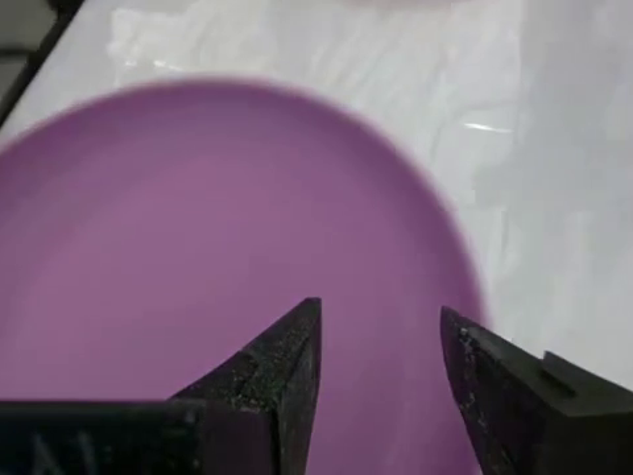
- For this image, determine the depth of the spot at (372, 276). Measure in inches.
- 6.1 inches
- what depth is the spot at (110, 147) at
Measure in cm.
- 17.3 centimeters
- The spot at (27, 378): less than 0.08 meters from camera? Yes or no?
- no
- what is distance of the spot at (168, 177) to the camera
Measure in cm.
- 17.5 centimeters
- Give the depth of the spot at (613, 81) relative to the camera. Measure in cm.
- 18.7 centimeters
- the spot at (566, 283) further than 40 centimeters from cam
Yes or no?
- no
